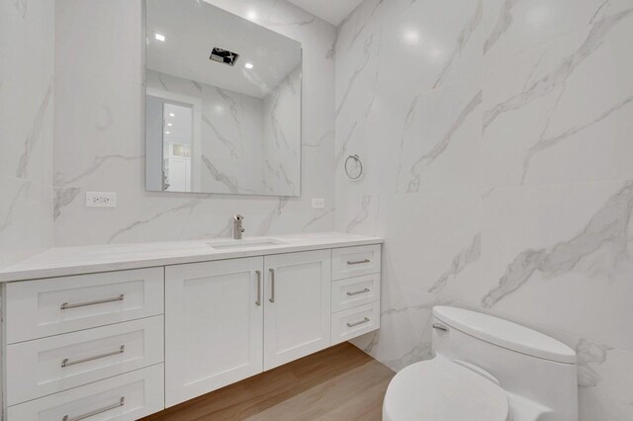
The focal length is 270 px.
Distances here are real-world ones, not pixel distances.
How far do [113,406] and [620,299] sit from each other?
1927 mm

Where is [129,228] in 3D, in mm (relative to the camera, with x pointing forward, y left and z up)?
(1537, 1079, -105)

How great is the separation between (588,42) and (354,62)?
1.45 m

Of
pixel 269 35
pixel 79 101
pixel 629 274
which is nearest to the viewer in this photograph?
pixel 629 274

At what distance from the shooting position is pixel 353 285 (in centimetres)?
175

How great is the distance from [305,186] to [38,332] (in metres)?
1.66

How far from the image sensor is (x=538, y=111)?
3.69 ft

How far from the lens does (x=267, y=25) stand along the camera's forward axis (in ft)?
6.55

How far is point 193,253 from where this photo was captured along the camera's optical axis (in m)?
1.22

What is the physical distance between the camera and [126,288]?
3.48ft

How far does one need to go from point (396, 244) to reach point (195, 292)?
123cm

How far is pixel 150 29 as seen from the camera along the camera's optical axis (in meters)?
1.59

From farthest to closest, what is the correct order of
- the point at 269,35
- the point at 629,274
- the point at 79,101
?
the point at 269,35, the point at 79,101, the point at 629,274

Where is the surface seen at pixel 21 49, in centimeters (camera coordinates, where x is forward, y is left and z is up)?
(106, 118, 64)

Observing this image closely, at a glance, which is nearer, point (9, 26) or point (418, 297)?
point (9, 26)

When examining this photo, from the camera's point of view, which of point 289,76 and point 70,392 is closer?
point 70,392

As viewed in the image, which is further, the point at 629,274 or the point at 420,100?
the point at 420,100

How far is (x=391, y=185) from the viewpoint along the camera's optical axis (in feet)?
5.98

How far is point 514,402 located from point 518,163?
97 centimetres

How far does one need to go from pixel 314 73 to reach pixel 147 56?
1.20 metres

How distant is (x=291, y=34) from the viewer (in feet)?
6.89

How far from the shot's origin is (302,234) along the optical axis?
213cm

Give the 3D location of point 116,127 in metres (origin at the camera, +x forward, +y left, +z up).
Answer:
(1.51, 1.13, 0.47)
